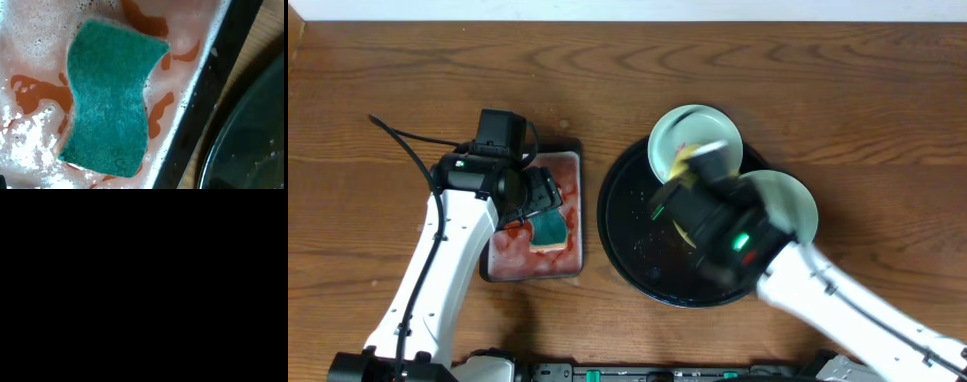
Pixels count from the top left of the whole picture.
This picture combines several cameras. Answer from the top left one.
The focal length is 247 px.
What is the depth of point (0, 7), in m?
0.187
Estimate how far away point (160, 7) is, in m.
0.197
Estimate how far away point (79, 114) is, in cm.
18.4
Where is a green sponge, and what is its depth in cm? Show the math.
Position in the image: (108, 102)
Edges: (91, 169), (124, 27)
Size in pixels = sqrt((124 - 91)^2 + (169 - 27)^2) = 146 px
True size ≈ 10.9 cm
Depth = focal length * true size / size in pixels = 247 * 10.9 / 146 = 18.4 cm
